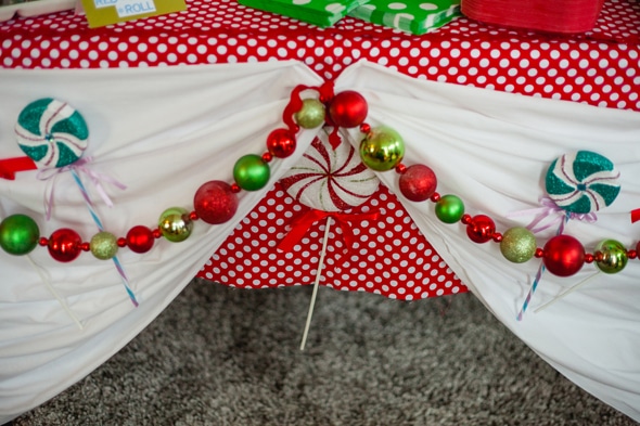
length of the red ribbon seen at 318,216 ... 5 inches
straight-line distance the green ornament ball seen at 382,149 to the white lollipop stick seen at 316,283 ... 11 inches
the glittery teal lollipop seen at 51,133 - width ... 3 inches
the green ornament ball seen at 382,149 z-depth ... 44 inches
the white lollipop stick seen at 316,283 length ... 7 inches
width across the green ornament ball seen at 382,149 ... 2 inches
